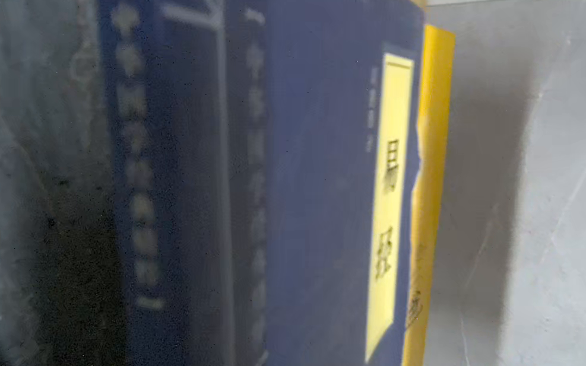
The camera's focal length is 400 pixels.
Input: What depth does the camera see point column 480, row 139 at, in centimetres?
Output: Roughly 37.4 centimetres
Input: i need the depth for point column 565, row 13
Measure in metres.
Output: Roughly 0.333 metres
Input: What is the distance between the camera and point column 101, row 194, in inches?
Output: Roughly 4.4 inches
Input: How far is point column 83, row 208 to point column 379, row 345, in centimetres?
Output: Roughly 10.3 centimetres
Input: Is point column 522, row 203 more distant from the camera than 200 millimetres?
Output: Yes
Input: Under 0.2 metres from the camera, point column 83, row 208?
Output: Yes
